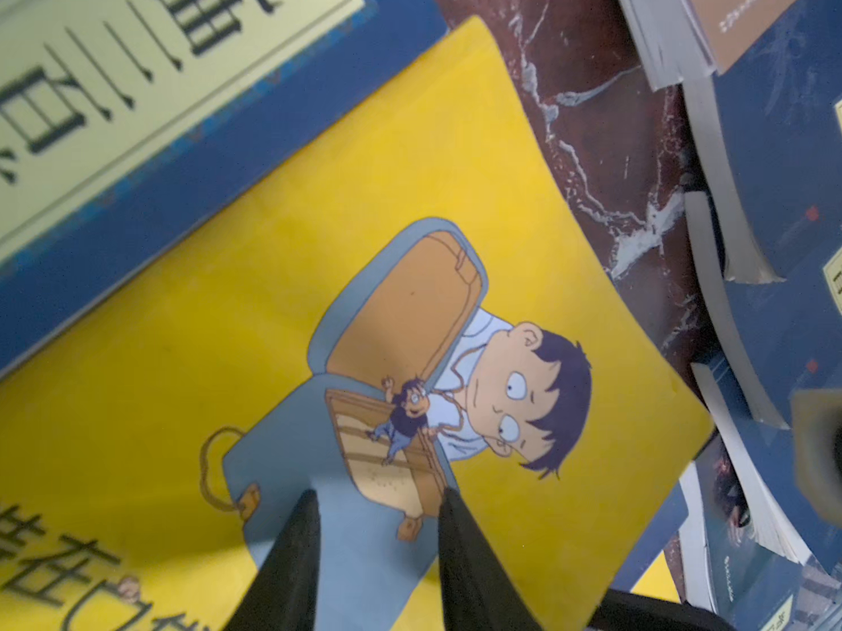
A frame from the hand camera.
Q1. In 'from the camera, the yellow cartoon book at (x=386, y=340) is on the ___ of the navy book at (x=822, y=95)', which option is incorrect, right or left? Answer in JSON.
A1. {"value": "right"}

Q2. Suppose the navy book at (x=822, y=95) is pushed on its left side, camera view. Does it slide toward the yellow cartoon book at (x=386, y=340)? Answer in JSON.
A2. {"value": "no"}

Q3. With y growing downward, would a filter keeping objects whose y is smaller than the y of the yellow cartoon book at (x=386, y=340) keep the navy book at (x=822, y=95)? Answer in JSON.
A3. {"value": "yes"}

